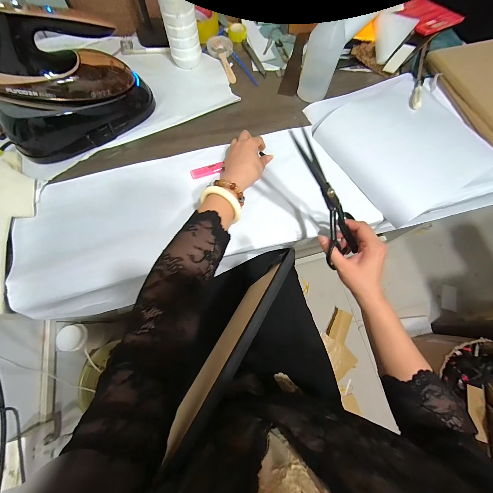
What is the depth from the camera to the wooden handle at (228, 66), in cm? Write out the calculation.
Edge pixels: (220, 53), (234, 84)
Actual size across the view ≈ 9.0 cm
Size in pixels = √((234 − 220)² + (84 − 53)²) = 34 px
Focal length ≈ 220 px
Distance = focal length × actual size ÷ size in pixels = 220 × 9.0 ÷ 34 = 58.2 cm
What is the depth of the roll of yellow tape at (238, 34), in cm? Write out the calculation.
Edge pixels: (237, 22), (237, 43)
Actual size across the view ≈ 6.0 cm
Size in pixels = 43 − 22 = 21 px
Distance = focal length × actual size ÷ size in pixels = 220 × 6.0 ÷ 21 = 62.9 cm
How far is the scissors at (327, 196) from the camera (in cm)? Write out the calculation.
Edge pixels: (291, 130), (331, 269)
Actual size across the view ≈ 22.9 cm
Size in pixels = √((331 − 291)² + (269 − 130)²) = 145 px
Distance = focal length × actual size ÷ size in pixels = 220 × 22.9 ÷ 145 = 34.7 cm
